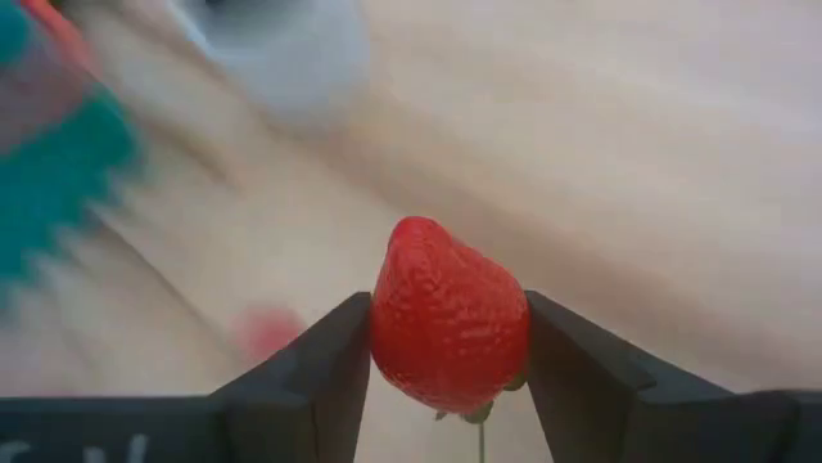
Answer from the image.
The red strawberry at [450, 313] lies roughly 22 mm from the fingertips.
